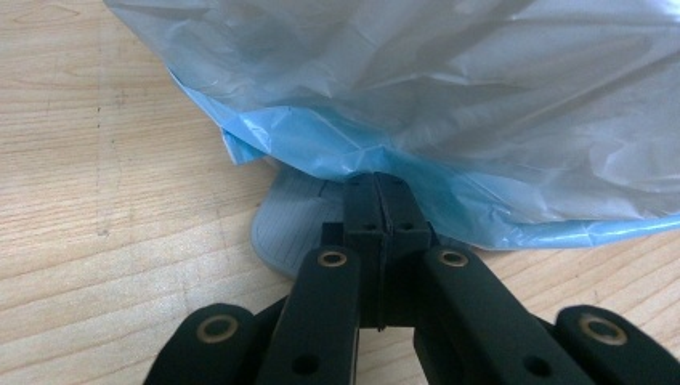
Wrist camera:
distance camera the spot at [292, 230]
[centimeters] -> ~10.9 cm
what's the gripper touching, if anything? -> it looks to be touching the edge of a plastic bag.
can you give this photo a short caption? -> robot gripper at work on a wooden surface
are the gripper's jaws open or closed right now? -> they look closed, with the tips right together.
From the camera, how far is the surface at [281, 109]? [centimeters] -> ~10.3 cm
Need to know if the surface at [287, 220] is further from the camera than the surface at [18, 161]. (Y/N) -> N
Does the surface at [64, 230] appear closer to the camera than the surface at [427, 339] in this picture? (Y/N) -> N
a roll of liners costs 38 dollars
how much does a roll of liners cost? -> a roll of liners costs 38 dollars.
